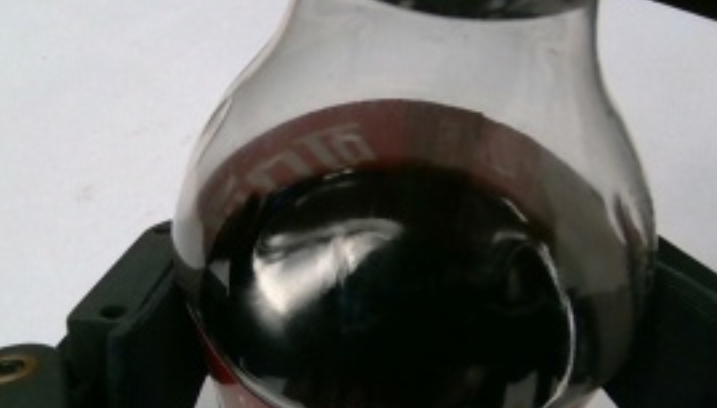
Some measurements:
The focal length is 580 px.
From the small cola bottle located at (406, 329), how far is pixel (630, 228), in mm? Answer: Roughly 31 millimeters in a straight line.
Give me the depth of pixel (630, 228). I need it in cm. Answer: 7.2 centimeters, roughly.
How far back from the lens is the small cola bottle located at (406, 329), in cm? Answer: Roughly 6.4 centimeters.
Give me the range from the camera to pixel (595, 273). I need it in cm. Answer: Around 6.9 centimeters.
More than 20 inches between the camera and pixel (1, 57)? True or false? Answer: false
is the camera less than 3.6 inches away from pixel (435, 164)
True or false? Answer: true
